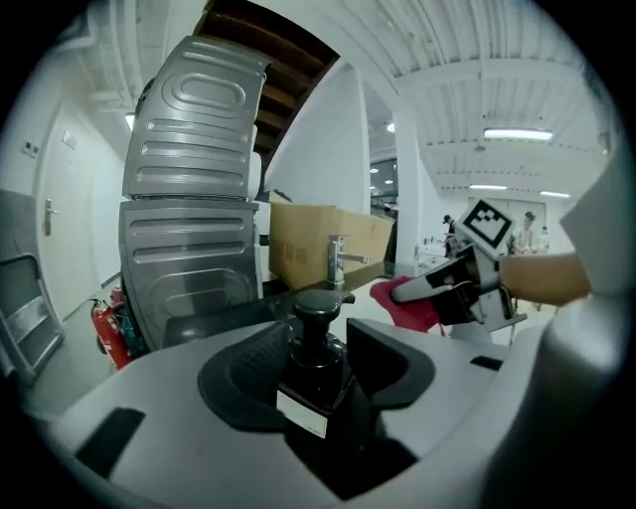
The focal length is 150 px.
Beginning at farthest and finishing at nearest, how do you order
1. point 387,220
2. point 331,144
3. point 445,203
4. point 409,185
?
point 445,203 → point 409,185 → point 331,144 → point 387,220

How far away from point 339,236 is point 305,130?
160.0 cm

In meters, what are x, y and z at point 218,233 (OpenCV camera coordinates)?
(-0.361, -0.061, 0.497)

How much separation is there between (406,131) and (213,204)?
213.5 cm

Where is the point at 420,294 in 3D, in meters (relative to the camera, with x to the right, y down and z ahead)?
(0.132, 0.057, 0.162)

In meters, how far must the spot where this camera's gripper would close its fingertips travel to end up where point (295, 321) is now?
0.209

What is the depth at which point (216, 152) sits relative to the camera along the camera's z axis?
1.442ft

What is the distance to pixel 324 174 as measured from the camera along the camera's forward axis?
1298 millimetres

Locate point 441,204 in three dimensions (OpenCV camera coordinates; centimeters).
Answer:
(459.2, -165.1, 439.4)

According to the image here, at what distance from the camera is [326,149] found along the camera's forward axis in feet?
4.100

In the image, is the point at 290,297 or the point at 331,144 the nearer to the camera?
the point at 290,297

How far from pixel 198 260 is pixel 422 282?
0.629m

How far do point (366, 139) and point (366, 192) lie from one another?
0.455 metres

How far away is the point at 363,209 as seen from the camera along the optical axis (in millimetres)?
1069

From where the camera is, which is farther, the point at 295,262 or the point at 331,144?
the point at 331,144

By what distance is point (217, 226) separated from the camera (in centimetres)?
49.1

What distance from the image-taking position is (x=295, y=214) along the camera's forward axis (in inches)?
26.31

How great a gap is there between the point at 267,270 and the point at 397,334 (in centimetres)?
122.6

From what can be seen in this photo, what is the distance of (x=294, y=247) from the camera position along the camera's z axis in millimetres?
694

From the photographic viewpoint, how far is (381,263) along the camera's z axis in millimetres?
831

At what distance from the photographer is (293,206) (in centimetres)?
67.3

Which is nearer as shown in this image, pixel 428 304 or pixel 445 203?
pixel 428 304

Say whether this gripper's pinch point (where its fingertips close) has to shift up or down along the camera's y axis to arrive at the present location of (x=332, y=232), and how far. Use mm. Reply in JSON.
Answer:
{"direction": "up", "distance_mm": 119}

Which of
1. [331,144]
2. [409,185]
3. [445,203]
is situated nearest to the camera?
[331,144]

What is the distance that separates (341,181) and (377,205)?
1.483 ft

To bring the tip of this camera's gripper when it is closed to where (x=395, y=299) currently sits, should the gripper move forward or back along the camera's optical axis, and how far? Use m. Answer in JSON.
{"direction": "forward", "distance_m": 0.081}

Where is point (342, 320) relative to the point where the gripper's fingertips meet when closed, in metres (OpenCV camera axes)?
(0.051, 0.105, 0.203)
